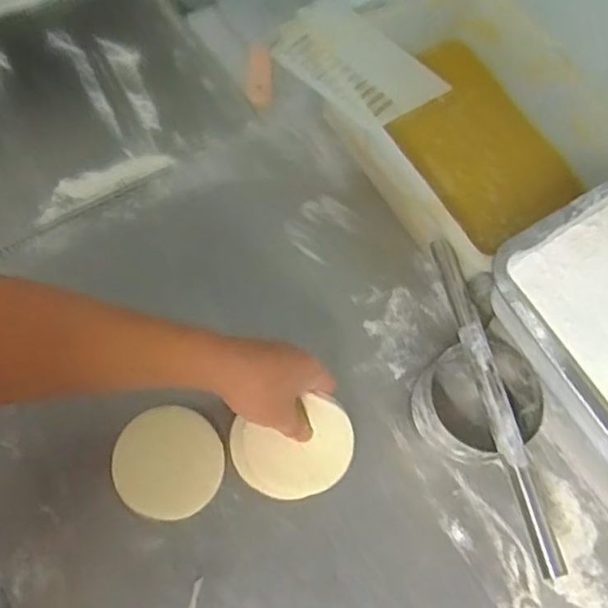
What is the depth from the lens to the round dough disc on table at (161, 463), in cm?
58.5
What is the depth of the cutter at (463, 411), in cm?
60.6
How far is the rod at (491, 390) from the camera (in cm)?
56.5
